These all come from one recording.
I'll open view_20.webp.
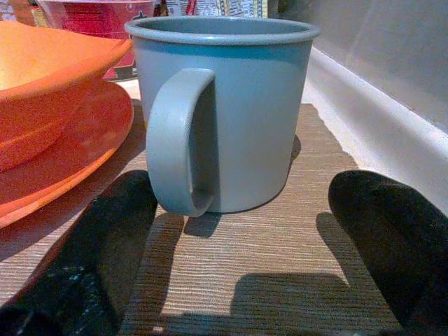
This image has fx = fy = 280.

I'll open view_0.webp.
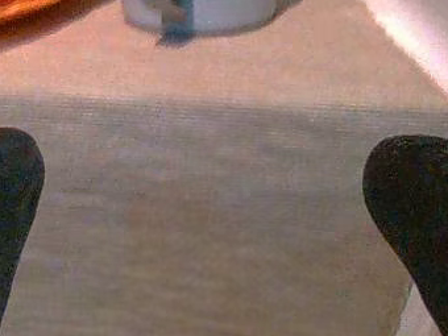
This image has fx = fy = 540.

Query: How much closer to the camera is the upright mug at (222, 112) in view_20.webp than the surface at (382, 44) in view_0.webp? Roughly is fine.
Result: 13 cm
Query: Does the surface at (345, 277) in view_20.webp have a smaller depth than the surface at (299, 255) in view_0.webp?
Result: yes
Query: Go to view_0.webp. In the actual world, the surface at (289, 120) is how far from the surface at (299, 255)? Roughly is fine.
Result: 6 cm
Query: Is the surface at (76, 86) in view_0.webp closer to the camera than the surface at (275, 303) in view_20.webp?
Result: no
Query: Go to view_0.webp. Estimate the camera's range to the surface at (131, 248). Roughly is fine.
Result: 21 cm
